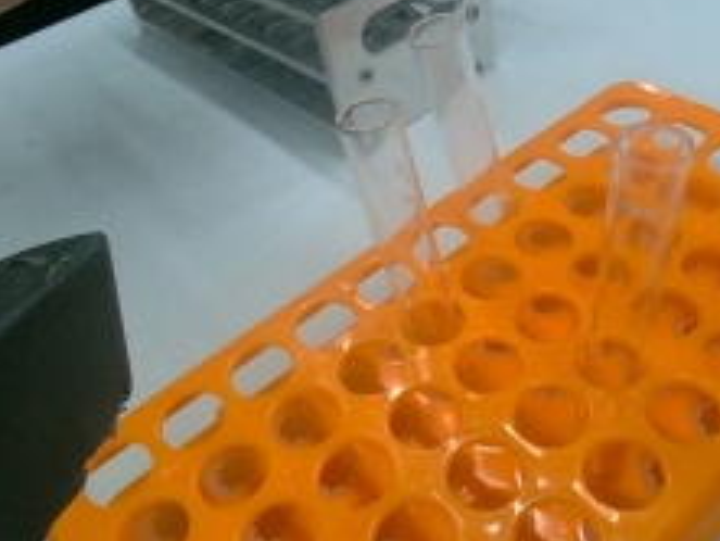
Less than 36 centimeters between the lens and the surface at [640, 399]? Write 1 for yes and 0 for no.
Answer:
1
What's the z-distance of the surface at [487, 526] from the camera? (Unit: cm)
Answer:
15.7
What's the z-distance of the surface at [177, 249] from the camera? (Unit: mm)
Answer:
327
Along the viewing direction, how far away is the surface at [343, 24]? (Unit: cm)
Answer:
30.5
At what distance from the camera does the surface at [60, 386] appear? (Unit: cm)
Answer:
7.9
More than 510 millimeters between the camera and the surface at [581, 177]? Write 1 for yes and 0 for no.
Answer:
0
